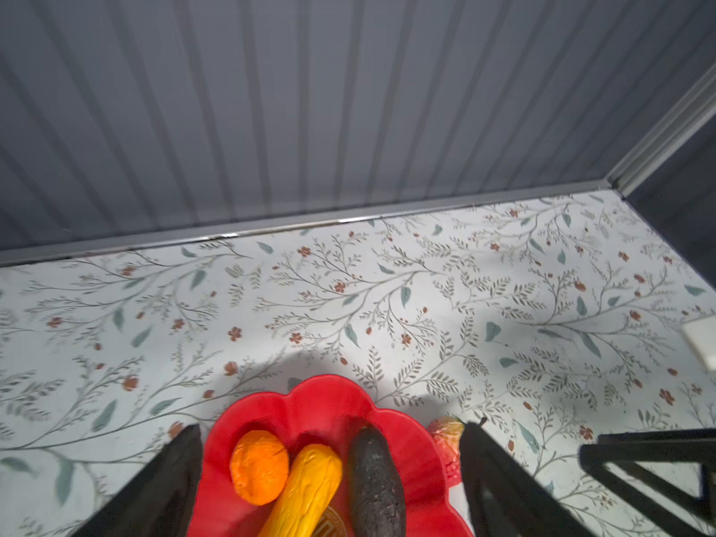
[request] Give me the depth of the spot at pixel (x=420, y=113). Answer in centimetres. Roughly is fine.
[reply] 43 centimetres
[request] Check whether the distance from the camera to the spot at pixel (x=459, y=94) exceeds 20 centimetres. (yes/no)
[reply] yes
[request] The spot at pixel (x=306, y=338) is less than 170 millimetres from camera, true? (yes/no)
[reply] no
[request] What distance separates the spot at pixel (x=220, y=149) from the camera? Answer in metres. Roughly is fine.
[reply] 0.38 metres
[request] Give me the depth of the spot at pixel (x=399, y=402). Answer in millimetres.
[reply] 346 millimetres
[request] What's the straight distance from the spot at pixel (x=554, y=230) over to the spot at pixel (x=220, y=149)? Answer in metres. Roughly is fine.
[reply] 0.54 metres
